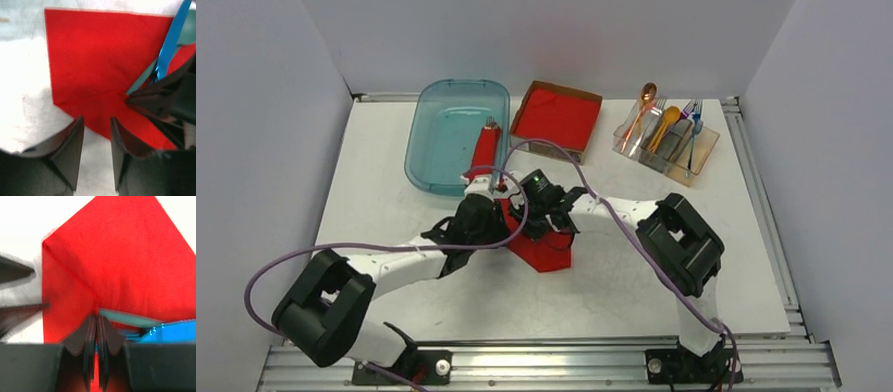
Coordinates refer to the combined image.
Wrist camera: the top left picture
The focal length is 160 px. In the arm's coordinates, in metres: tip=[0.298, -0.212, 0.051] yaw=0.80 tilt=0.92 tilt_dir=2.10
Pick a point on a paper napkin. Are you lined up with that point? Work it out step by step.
Paper napkin: pixel (103, 61)
Going straight down, the gripper lands at: (88, 114)
Gap right in the image ≈ 0.017 m
Gap up in the image ≈ 0.060 m
Image right, in the arm's axes = (cos(yaw), sin(yaw)) = (cos(0.80), sin(0.80)) = (0.697, 0.717)
Image up, in the arm's axes = (-sin(yaw), cos(yaw)) = (-0.717, 0.697)
Move = gap right × image right + gap up × image up = 0.017 × (0.697, 0.717) + 0.060 × (-0.717, 0.697) = (-0.031, 0.054) m
Goal = tip + move = (0.298, -0.212) + (-0.031, 0.054) = (0.267, -0.158) m
Length of the move = √((-0.031)² + 0.054²) = 0.062 m
Lined up (within 0.02 m)? 0.062 ≥ 0.02, so no
